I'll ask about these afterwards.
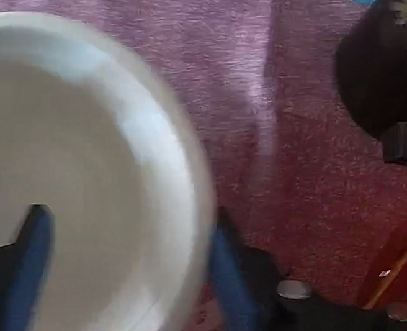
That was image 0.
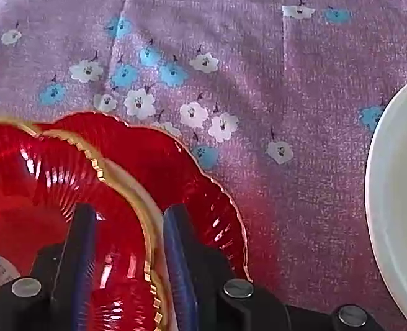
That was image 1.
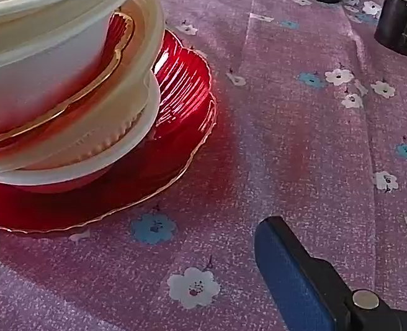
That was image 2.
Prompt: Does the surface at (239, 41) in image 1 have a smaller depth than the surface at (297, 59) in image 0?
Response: No

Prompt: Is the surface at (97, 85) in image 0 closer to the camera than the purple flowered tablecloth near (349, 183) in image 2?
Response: Yes

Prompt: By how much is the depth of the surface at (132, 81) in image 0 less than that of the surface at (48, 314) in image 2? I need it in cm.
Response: 5.4

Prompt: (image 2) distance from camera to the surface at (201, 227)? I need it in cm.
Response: 21.3

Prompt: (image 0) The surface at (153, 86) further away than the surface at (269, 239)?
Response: No

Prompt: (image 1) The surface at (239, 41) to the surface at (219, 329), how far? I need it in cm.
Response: 23.6

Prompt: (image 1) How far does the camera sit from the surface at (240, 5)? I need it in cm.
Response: 29.0

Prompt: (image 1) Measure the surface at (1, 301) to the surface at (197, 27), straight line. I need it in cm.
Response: 25.9

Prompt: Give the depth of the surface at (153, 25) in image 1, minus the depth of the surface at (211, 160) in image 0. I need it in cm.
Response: 14.2

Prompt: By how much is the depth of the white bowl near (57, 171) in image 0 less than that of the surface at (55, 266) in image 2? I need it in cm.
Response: 4.4

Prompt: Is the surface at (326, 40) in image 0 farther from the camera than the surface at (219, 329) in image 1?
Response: Yes

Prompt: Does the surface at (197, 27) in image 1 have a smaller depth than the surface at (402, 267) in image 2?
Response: No

